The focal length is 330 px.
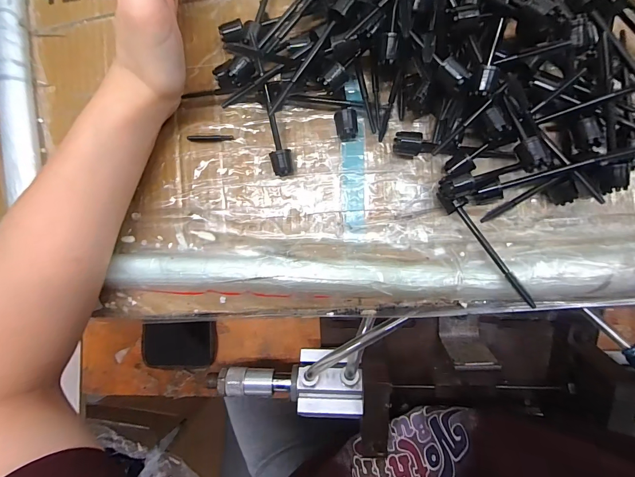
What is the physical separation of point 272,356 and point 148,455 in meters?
0.50

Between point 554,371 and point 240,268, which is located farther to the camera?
point 554,371

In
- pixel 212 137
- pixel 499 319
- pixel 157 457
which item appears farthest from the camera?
pixel 157 457

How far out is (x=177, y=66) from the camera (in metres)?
0.19

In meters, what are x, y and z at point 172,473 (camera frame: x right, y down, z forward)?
(-0.273, 0.444, 0.629)

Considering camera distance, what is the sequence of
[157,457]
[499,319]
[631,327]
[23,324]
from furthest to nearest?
[157,457] → [631,327] → [499,319] → [23,324]

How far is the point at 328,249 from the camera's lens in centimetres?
22.2

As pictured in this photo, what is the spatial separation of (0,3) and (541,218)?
40.5 cm

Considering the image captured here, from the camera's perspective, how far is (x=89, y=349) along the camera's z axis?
38.0 cm

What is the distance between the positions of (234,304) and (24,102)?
0.694 feet

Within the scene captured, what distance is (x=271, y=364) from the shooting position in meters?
0.36

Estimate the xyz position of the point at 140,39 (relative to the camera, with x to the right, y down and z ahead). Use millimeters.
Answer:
(-93, -105, 176)

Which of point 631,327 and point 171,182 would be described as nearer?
point 171,182

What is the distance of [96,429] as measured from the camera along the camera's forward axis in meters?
0.64

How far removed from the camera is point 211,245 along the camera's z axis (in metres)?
0.23

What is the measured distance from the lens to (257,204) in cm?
23.5

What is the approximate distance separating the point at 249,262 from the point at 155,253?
0.223ft

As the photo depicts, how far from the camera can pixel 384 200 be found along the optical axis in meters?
0.23

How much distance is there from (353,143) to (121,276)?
187 mm

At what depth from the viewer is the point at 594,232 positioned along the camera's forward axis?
21.1 centimetres

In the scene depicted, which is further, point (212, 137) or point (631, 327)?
point (631, 327)

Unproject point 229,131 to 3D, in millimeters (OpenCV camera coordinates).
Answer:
(-63, -76, 238)

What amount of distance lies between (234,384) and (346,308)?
0.446ft
